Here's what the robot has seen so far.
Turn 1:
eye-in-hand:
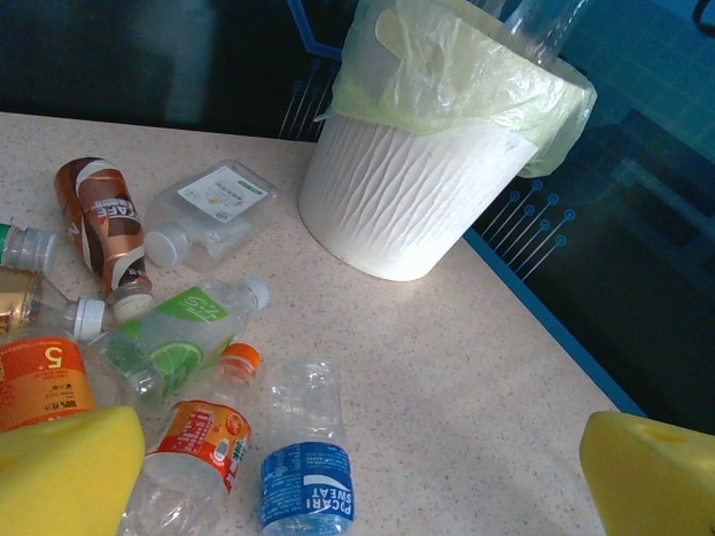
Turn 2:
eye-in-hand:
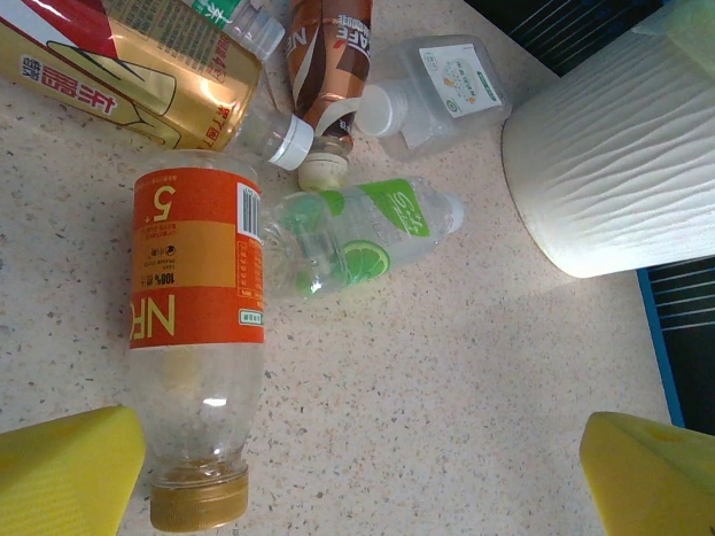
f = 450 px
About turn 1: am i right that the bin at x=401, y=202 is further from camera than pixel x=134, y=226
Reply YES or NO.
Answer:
YES.
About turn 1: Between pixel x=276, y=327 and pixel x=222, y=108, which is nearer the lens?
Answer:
Pixel x=276, y=327.
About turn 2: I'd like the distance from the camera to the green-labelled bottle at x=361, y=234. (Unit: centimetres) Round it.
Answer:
24 centimetres.
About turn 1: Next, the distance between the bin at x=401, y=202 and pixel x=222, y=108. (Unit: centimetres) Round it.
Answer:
33 centimetres.
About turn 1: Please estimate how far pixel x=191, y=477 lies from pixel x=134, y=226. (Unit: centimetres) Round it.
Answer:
23 centimetres.
